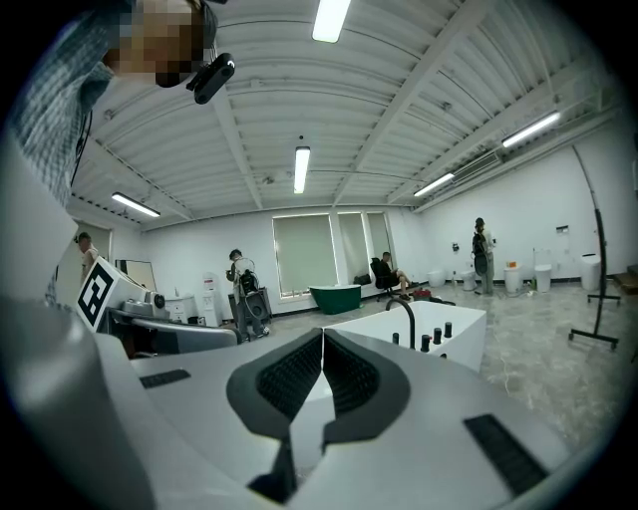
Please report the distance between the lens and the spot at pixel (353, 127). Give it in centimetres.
~178.0 centimetres
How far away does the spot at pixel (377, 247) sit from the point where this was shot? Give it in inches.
~183.3 inches
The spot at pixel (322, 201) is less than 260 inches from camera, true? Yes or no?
yes
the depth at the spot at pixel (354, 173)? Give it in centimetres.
~271.7 centimetres
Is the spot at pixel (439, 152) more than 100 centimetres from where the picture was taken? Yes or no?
yes
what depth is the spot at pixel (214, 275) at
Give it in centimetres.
~333.3 centimetres
